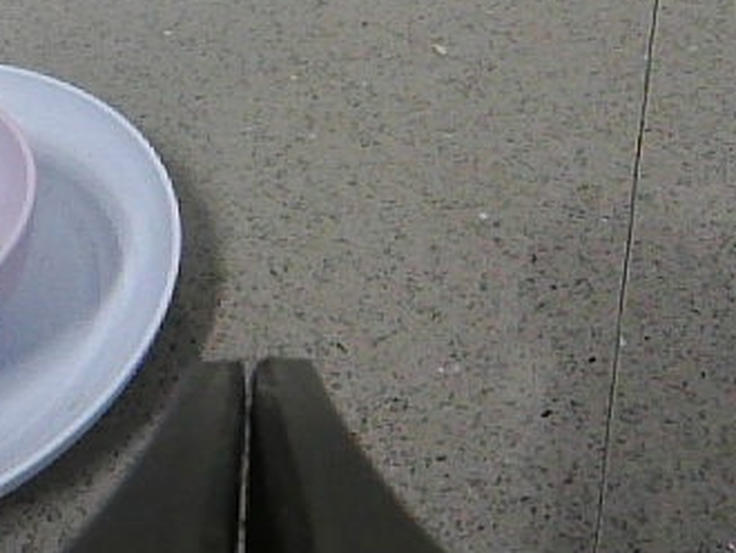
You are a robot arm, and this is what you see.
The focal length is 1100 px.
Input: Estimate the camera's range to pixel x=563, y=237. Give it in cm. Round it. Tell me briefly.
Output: The z-distance from the camera to pixel x=563, y=237 is 43 centimeters.
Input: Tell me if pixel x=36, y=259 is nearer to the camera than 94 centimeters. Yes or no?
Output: yes
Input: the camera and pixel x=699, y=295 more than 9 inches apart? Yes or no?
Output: yes
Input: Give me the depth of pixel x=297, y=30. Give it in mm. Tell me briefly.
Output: Pixel x=297, y=30 sits 520 millimeters from the camera.
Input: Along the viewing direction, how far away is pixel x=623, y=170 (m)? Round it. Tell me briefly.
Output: The camera sees pixel x=623, y=170 at a depth of 0.46 meters.
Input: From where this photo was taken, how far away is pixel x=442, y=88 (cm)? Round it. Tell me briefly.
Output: The depth of pixel x=442, y=88 is 49 centimeters.
